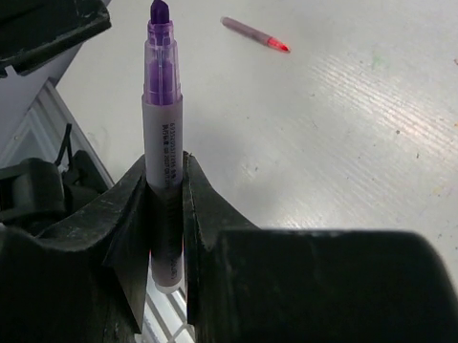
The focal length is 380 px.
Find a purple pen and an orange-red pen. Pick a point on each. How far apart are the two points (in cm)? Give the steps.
Purple pen: at (162, 98), depth ≈ 9.6 cm
Orange-red pen: at (229, 23), depth ≈ 47.7 cm
Gap across the image ≈ 13.2 cm
Depth gap = 47.7 - 9.6 = 38.1 cm
Distance = √(gap across the image² + depth gap²) = √(13.2² + 38.1²) = 40.3 cm
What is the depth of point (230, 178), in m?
0.429
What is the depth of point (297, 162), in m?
0.386
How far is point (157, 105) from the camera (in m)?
0.097
